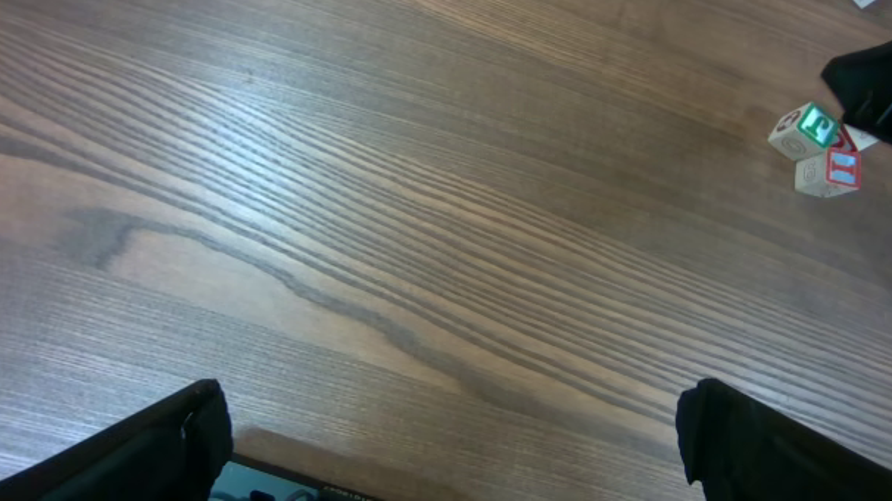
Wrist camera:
**Question:** find the forward offset of the red-faced cube at pixel <829, 171> from the fingertips along the tool axis
Give it in m.
**Answer:** Approximately 0.275 meters.

**Question:** Forward distance along the approach axis, fingertips to the green-faced cube at pixel <802, 137>, in m?
**Answer:** Close to 0.297 meters.

**Question:** How far across, left or right, is the red-faced cube at pixel <829, 171> from the jaws, in m?
**Answer:** About 0.279 meters to the right, I think.

